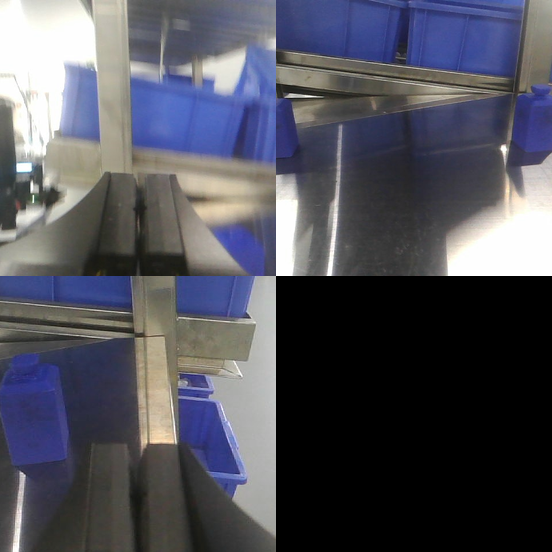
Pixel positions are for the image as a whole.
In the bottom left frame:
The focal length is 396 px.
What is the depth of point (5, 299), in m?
0.628
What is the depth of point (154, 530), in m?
0.082
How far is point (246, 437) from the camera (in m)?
1.548
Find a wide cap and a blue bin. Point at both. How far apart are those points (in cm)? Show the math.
Wide cap: at (26, 362), depth ≈ 32.7 cm
Blue bin: at (210, 445), depth ≈ 123.2 cm
Offset across the image ≈ 40.8 cm
Depth offset = 123.2 - 32.7 = 90.5 cm
Straight-line distance = √(offset across the image² + depth offset²) = √(40.8² + 90.5²) = 99.3 cm
